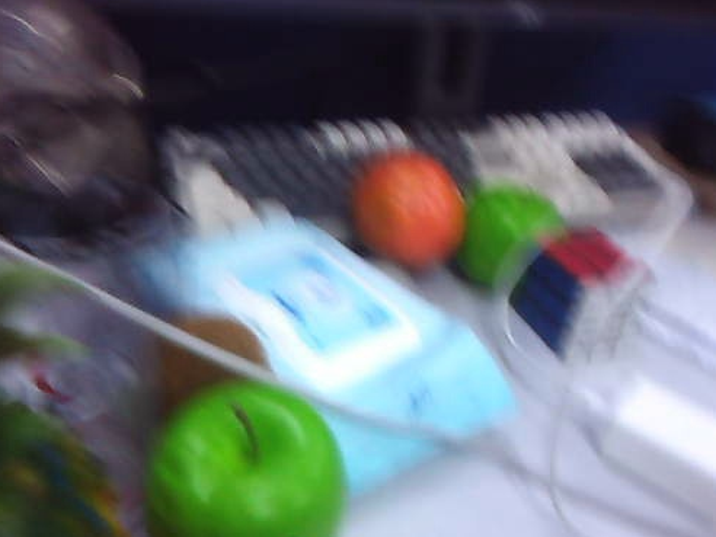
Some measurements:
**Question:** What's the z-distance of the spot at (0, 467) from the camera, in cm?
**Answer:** It's roughly 15.8 centimeters from the lens.

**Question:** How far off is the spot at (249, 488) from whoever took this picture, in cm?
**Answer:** Roughly 23.7 centimeters from the viewpoint.

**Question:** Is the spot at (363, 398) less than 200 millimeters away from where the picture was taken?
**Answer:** no

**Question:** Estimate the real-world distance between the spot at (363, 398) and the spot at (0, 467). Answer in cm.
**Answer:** They're about 18.1 centimeters apart.

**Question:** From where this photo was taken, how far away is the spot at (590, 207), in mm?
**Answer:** Roughly 568 millimeters.

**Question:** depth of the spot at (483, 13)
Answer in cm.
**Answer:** Close to 49.4 centimeters.

